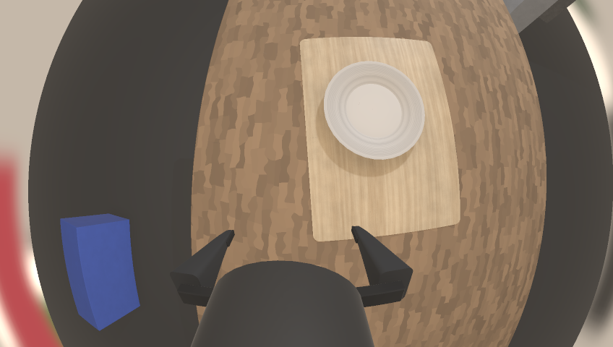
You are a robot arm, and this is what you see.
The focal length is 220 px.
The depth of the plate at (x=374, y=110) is 30cm.
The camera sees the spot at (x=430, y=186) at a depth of 29cm.
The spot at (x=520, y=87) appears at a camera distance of 28cm.
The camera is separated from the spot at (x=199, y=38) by 126cm.
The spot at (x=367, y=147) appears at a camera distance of 29cm.
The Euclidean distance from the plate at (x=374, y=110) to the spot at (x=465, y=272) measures 31cm.
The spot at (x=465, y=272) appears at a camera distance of 28cm.
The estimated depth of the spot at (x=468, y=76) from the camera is 29cm.
